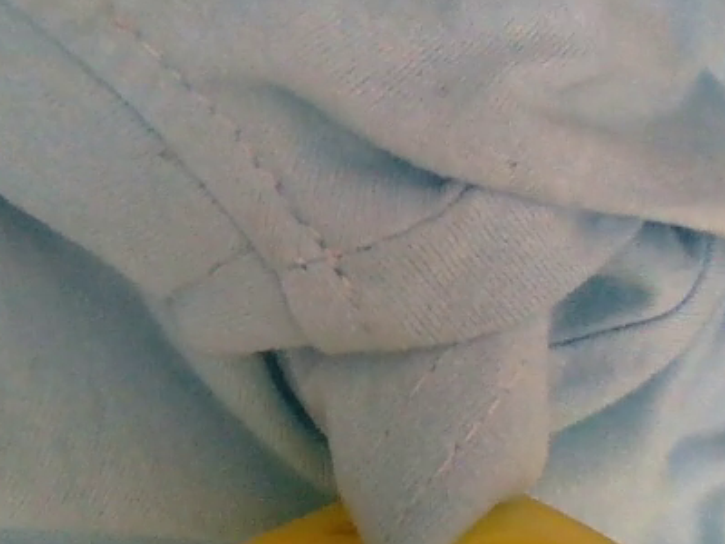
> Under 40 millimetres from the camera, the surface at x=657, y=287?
no
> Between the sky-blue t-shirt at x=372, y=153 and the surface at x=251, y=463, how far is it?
47 millimetres
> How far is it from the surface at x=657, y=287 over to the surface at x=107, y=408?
74 millimetres
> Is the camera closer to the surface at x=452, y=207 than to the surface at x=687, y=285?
yes
